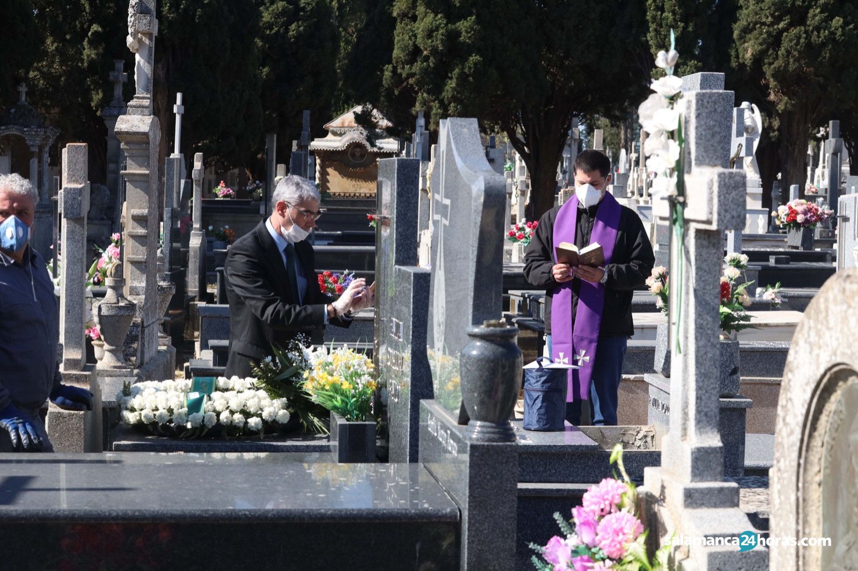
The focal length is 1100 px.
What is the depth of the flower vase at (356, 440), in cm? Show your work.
Endpoints: (337, 414), (337, 462)
Actual size ~ 21.7 cm
Size in the image = 462 - 414 = 48 px
Depth = focal length * actual size / size in the image = 1100 * 21.7 / 48 = 497.3 cm
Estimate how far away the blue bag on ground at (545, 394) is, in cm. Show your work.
Endpoints: (546, 358), (544, 431)
Actual size ~ 36.3 cm
Size in the image = sqrt((546 - 544)**2 + (431 - 358)**2) = 73 px
Depth = focal length * actual size / size in the image = 1100 * 36.3 / 73 = 547.0 cm
